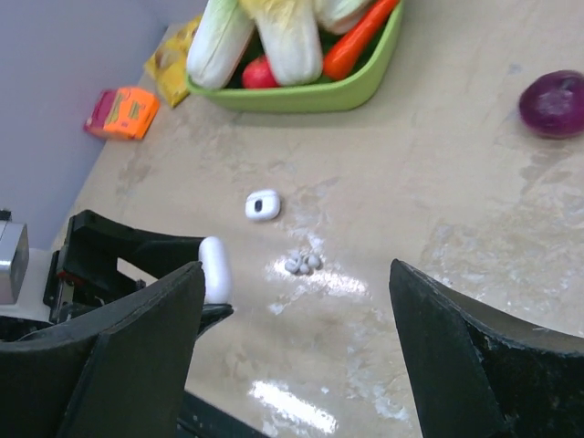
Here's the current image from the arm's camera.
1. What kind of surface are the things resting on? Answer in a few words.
A shiny, light brown tabletop
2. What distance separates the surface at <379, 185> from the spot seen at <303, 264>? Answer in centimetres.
About 14.4 cm.
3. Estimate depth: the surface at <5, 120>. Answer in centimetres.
About 66.4 cm.
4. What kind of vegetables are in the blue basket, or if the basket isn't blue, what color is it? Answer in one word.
Green
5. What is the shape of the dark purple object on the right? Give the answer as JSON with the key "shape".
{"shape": "round"}
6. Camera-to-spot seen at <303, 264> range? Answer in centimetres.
About 46.7 cm.
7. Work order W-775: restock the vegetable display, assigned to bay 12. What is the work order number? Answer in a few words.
W-775
